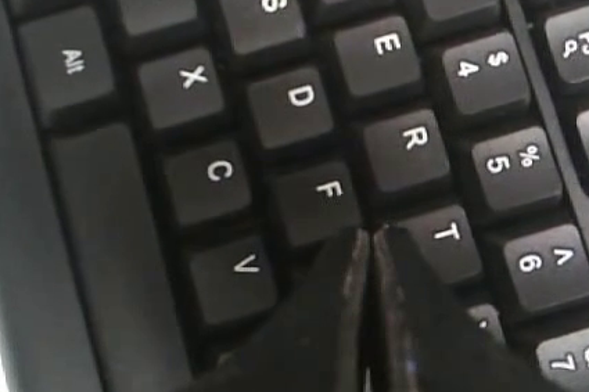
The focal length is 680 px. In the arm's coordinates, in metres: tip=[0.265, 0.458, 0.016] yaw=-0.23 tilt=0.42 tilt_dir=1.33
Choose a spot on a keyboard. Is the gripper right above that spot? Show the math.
Keyboard: at (239, 39)
Where the gripper would land: (369, 304)
Error right in the picture: about -0.026 m
Error up in the picture: about 0.049 m
Picture right, in the arm's axes = (cos(yaw), sin(yaw)) = (cos(-0.23), sin(-0.23)) = (0.974, -0.228)
Picture up, in the arm's axes = (-sin(yaw), cos(yaw)) = (0.228, 0.974)
Move = error right * picture right + error up * picture up = -0.026 * (0.974, -0.228) + 0.049 * (0.228, 0.974) = (-0.014, 0.054) m
New position = tip + move = (0.265, 0.458) + (-0.014, 0.054) = (0.251, 0.512) m
Distance to move = sqrt((-0.014)^2 + 0.054^2) = 0.056 m
Lined up (within 0.02 m)? 0.056 >= 0.02, so no
